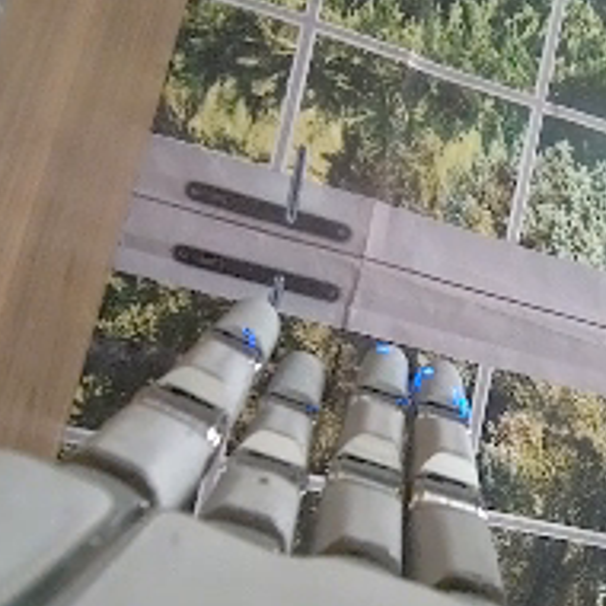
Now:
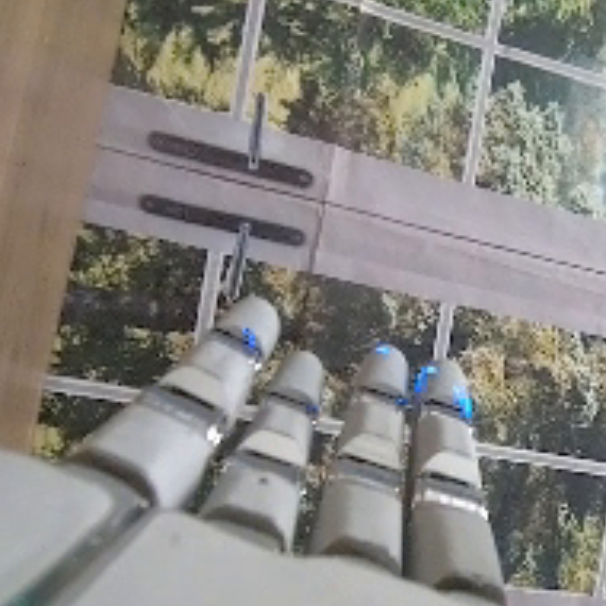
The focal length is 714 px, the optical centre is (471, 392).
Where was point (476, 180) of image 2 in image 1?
[520, 239]
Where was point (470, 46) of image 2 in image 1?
[518, 103]
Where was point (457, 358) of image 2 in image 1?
[494, 424]
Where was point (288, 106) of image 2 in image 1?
[330, 159]
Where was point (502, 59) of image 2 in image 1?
[550, 117]
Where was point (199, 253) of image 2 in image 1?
[230, 305]
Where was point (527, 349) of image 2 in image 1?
[568, 417]
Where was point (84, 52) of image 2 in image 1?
[124, 99]
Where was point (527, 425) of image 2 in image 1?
[566, 499]
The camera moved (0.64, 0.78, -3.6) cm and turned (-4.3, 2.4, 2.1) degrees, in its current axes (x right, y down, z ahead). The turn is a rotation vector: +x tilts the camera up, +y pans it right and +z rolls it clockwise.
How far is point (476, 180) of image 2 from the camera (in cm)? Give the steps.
Same point in image 1: (520, 239)
Lens distortion: small, but non-square pixels can throw off triangulation
Estimated depth ≈ 63.9 cm
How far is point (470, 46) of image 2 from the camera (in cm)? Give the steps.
Same point in image 1: (518, 103)
Lens distortion: small, but non-square pixels can throw off triangulation
Estimated depth ≈ 63.1 cm
